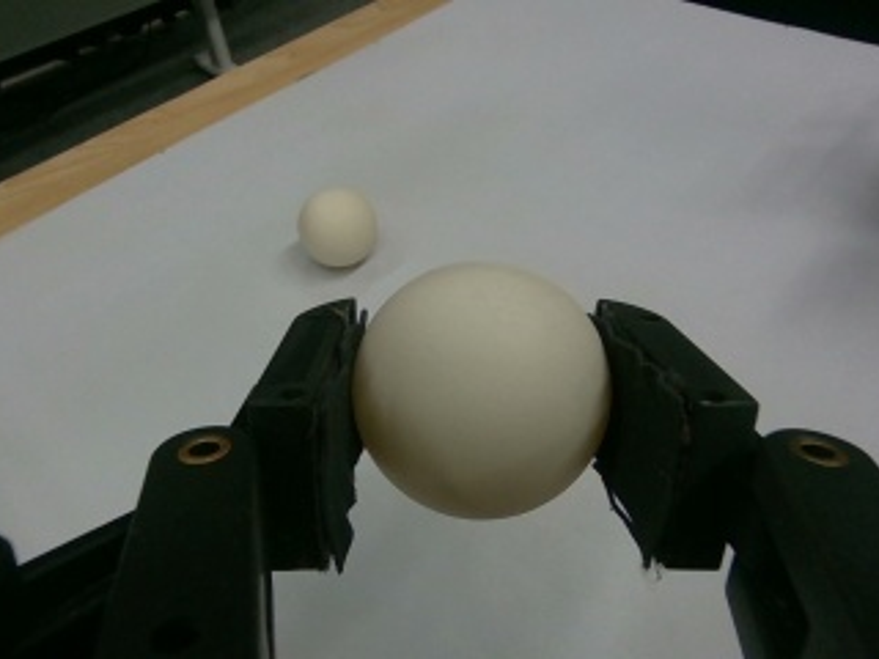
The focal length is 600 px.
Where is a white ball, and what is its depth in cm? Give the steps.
Position in the image: (336, 215)
Opposite edges: (298, 226), (374, 226)
Apparent size = 374 - 298 = 76 px
True size ≈ 3.7 cm
Depth = focal length · true size / apparent size = 600 · 3.7 / 76 = 29.2 cm
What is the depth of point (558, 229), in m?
0.32
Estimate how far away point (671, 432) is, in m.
0.07
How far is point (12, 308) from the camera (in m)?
0.30
